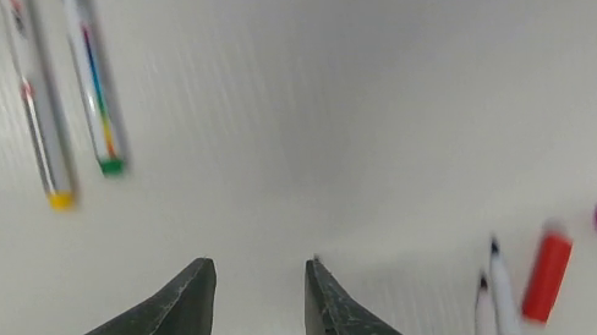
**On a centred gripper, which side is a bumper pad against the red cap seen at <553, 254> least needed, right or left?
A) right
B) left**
B) left

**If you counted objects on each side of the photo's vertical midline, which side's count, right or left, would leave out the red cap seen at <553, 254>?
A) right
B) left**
B) left

